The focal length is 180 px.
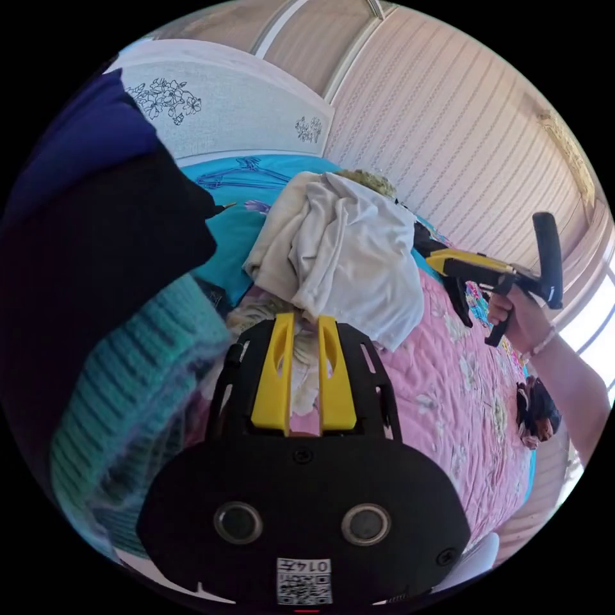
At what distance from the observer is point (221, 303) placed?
0.296m

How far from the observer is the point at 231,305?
0.302 m
